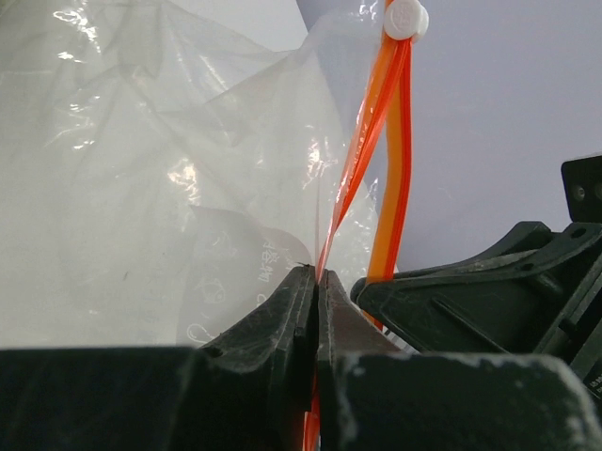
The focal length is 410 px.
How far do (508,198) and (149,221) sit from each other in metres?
0.577

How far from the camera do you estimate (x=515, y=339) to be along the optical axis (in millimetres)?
178

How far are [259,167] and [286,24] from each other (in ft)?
1.315

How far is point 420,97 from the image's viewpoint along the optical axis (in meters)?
0.716

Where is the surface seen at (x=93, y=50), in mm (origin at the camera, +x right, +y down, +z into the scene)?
(-187, -159, 383)

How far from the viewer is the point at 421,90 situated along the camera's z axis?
0.713 meters

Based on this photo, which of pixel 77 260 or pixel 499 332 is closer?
pixel 499 332

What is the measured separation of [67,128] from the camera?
0.343 m

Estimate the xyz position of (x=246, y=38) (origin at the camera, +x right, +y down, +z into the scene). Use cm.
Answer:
(-7.4, -25.7, 56.9)

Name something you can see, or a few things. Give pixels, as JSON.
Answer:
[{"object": "zipper", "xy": [391, 169]}, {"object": "white slider", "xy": [404, 19]}]

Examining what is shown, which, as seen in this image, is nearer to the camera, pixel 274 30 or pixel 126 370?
pixel 126 370

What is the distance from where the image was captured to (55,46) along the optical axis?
357 millimetres

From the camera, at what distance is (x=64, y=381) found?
0.109 feet

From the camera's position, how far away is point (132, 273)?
34.3 cm

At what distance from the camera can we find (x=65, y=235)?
31.6 cm

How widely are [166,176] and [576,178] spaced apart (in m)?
0.325

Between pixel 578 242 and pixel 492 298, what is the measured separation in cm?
4.9

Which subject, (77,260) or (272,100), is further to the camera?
(272,100)
